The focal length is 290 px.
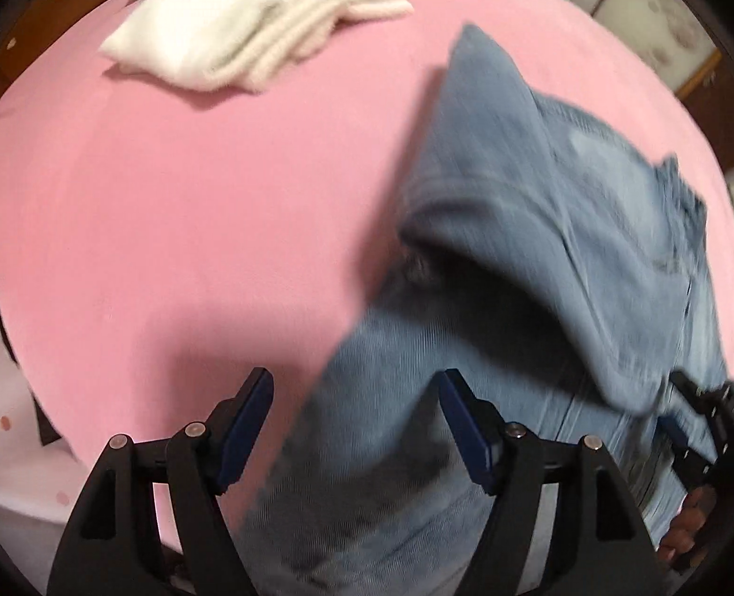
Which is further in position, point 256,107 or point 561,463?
point 256,107

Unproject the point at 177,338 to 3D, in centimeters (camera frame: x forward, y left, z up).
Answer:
(14.5, 11.3, -2.4)

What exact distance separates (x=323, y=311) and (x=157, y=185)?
0.514 ft

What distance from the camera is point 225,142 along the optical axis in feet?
0.537

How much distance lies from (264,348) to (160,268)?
91 millimetres

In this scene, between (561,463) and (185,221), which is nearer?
(561,463)

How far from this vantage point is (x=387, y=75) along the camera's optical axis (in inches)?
7.28

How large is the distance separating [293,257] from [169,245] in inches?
3.46

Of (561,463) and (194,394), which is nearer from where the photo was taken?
(561,463)

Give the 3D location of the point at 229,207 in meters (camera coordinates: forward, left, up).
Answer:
(0.159, 0.085, 0.057)

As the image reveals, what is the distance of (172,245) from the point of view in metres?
0.155

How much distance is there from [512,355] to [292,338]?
121 mm

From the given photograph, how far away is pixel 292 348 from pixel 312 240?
0.202ft

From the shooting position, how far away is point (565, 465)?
0.061 m

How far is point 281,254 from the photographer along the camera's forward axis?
15.8 centimetres

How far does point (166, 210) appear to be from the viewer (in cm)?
15.7

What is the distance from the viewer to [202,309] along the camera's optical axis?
15.0 cm

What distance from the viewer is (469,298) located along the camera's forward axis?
0.496 feet

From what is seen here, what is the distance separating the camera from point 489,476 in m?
0.066

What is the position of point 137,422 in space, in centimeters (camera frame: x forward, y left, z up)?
(13.0, 14.9, -8.0)

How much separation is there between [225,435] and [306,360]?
0.253 feet
